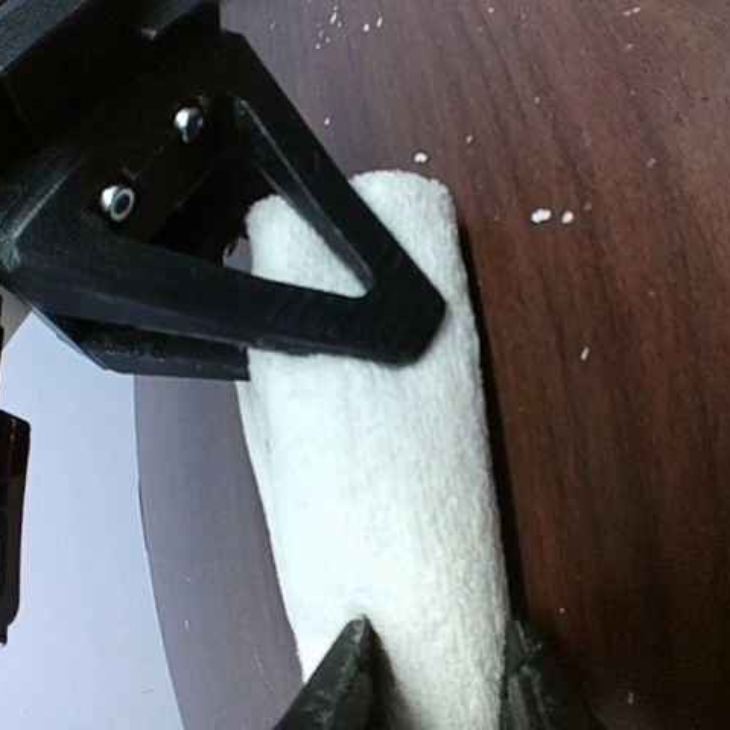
Prompt: side-to-side offset of the cream-white terry towel at x=368, y=452 from fingertips
I need it in mm. Answer in JSON. Use signs: + is left.
Response: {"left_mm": 13}

Prompt: Tell me how much farther the gripper must advance to line up with the cream-white terry towel at x=368, y=452. I need it in mm. Answer in JSON.
Response: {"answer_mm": 15}

Prompt: Up or down, going by the wrist camera, to point the end effector at the cream-white terry towel at x=368, y=452? Answer in JSON.
Response: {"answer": "up"}

